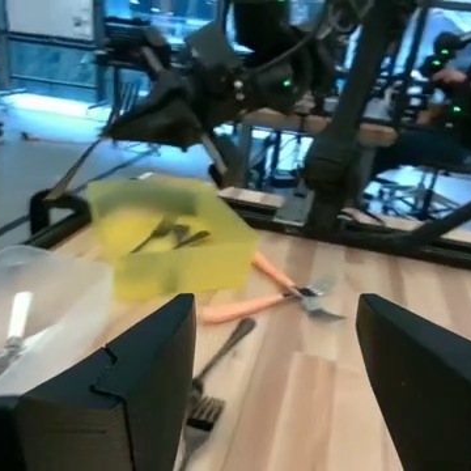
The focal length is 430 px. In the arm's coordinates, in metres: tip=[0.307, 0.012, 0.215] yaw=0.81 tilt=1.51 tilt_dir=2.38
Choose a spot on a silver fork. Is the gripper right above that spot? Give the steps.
Silver fork: at (203, 418)
Where the gripper would land: below the image
Offset right in the image ~ -0.013 m
Offset up in the image ~ 0.169 m
Image right, in the arm's axes = (cos(yaw), sin(yaw)) = (cos(0.81), sin(0.81)) = (0.689, 0.724)
Image up, in the arm's axes = (-sin(yaw), cos(yaw)) = (-0.724, 0.689)
Move = offset right * image right + offset up * image up = -0.013 * (0.689, 0.724) + 0.169 * (-0.724, 0.689) = (-0.131, 0.107) m
Target = tip + move = (0.307, 0.012) + (-0.131, 0.107) = (0.176, 0.119) m
Distance to move = sqrt((-0.131)**2 + 0.107**2) = 0.169 m
Lined up (within 0.02 m)? 0.169 >= 0.02, so no
